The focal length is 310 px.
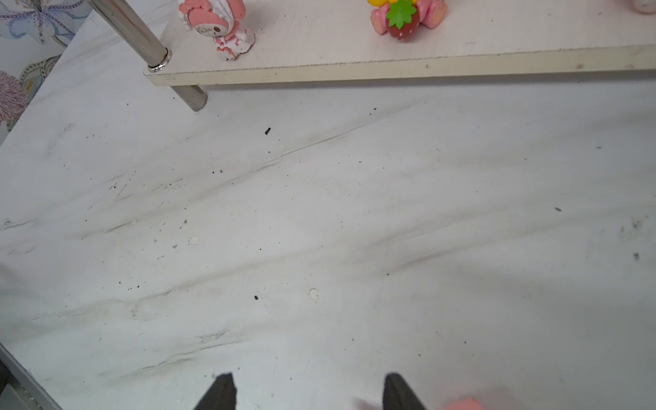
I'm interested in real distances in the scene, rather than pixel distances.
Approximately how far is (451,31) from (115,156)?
406mm

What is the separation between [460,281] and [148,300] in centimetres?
27.6

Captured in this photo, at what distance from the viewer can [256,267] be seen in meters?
0.267

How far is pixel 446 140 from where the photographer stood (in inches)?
10.24

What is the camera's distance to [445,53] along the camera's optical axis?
0.210 meters

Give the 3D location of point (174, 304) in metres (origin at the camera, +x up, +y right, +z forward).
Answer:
(-0.087, -0.144, 0.278)

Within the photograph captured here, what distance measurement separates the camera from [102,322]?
0.295 m

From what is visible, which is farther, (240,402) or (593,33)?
(240,402)

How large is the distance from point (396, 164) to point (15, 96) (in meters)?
0.749

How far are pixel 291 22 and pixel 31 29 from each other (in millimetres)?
644

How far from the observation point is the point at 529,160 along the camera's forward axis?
23.4 cm

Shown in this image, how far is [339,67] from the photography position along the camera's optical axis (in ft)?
0.789

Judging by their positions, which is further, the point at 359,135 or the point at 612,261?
the point at 359,135

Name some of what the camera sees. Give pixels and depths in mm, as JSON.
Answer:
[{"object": "white-pink toy", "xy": [216, 16], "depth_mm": 241}, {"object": "table", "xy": [305, 214], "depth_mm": 273}]

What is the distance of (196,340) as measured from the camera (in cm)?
25.7

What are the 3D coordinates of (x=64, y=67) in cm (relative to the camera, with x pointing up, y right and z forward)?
(23.8, -49.0, 54.8)

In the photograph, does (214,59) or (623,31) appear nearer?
(623,31)

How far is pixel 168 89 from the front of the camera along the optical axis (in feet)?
1.352
